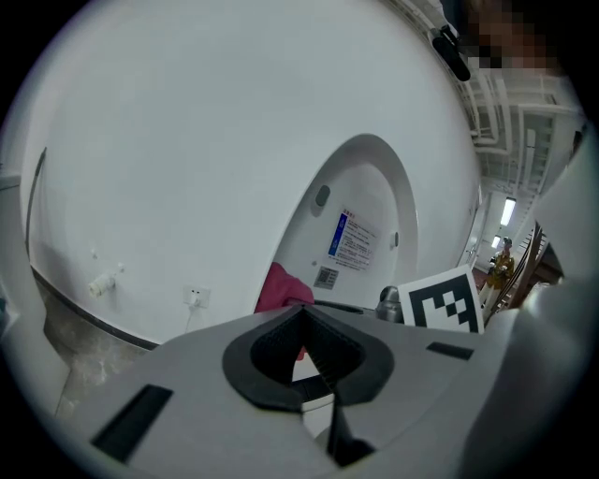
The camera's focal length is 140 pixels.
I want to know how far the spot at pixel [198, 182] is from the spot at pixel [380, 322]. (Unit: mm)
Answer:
412 mm.
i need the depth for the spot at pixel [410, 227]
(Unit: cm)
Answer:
32.5 cm.
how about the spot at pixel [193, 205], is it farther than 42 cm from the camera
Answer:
No.
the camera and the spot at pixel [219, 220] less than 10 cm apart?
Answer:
No.
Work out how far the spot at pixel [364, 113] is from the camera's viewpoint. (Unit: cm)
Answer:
35.8 cm.
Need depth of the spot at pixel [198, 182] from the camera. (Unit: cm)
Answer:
28.8 cm.
